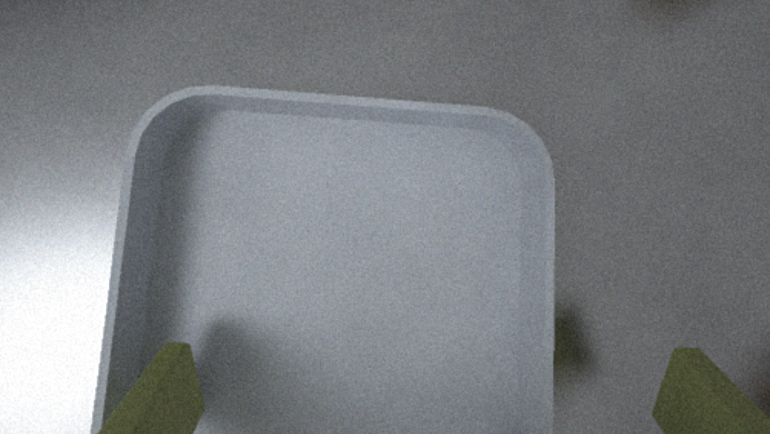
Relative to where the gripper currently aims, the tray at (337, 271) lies 2.3 cm left and 1.7 cm up.
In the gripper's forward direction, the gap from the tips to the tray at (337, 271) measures 1.9 cm.
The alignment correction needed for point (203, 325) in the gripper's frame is 5.7 cm left and 0.7 cm up.
